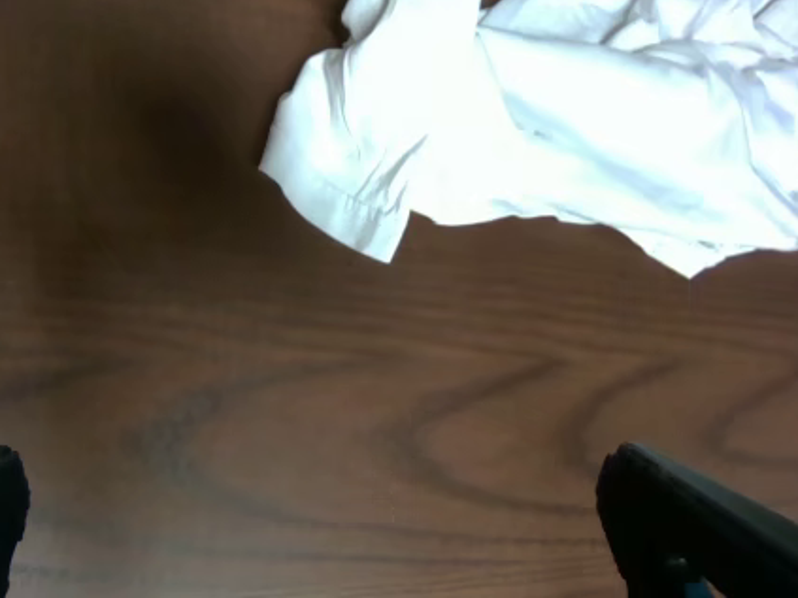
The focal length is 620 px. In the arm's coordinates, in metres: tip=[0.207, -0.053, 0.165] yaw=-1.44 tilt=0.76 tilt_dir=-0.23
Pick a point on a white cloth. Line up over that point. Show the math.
White cloth: at (657, 97)
Spot straight below the gripper: (180, 435)
Gap right in the picture ≈ 0.248 m
Gap up in the picture ≈ 0.184 m
Picture right, in the arm's axes = (cos(yaw), sin(yaw)) = (cos(-1.44), sin(-1.44)) = (0.130, -0.991)
Picture up, in the arm's axes = (-sin(yaw), cos(yaw)) = (0.991, 0.130)
Move = gap right · picture right + gap up · picture up = 0.248 · (0.130, -0.991) + 0.184 · (0.991, 0.130) = (0.215, -0.222) m
Target = tip + move = (0.207, -0.053) + (0.215, -0.222) = (0.422, -0.275) m
Length of the move = √(0.215² + (-0.222)²) = 0.309 m
Lined up before the move (within 0.02 m)? 0.309 ≥ 0.02, so no
